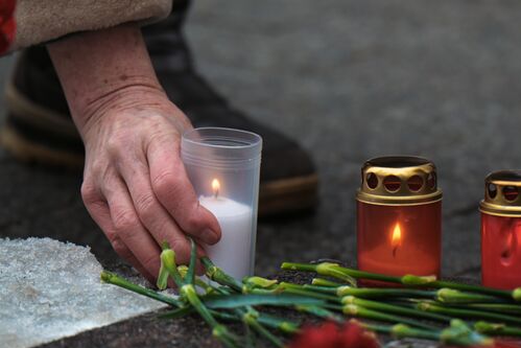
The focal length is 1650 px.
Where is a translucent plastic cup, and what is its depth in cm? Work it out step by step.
Pixel: (227, 190)
Edges: (215, 128), (242, 277)
Apparent size = sqrt((242 - 215)^2 + (277 - 128)^2) = 151 px
Actual size ≈ 11.2 cm
Depth = focal length * actual size / apparent size = 1650 * 11.2 / 151 = 122.4 cm
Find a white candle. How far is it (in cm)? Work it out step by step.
Pixel: (231, 235)
Edges: (223, 198), (239, 279)
Apparent size = sqrt((239 - 223)^2 + (279 - 198)^2) = 83 px
Actual size ≈ 6.1 cm
Depth = focal length * actual size / apparent size = 1650 * 6.1 / 83 = 121.3 cm
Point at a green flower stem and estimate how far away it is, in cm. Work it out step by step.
Pixel: (394, 279)
Edges: (283, 264), (511, 294)
Apparent size = sqrt((511 - 283)^2 + (294 - 264)^2) = 230 px
Actual size ≈ 15.7 cm
Depth = focal length * actual size / apparent size = 1650 * 15.7 / 230 = 112.6 cm
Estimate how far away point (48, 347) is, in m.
1.08
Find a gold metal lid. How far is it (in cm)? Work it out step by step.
Pixel: (399, 181)
Edges: (361, 181), (435, 181)
Apparent size = 435 - 361 = 74 px
Actual size ≈ 5.2 cm
Depth = focal length * actual size / apparent size = 1650 * 5.2 / 74 = 115.9 cm
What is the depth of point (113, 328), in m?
1.11
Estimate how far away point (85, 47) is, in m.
1.35
